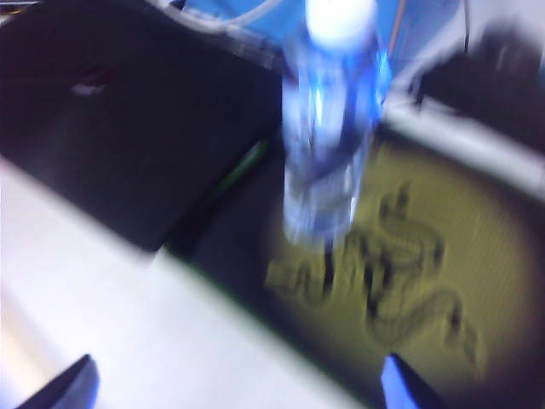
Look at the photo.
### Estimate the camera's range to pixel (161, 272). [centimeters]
The distance from the camera to pixel (161, 272) is 34.2 centimeters.

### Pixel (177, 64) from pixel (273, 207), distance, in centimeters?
The direct distance between pixel (177, 64) and pixel (273, 207) works out to 19.8 centimeters.

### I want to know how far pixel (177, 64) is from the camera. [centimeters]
The distance from the camera to pixel (177, 64) is 41.1 centimeters.

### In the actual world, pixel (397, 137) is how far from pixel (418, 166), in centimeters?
The segment joining pixel (397, 137) and pixel (418, 166) has a length of 3.9 centimeters.

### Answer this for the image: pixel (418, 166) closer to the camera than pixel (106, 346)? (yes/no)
no

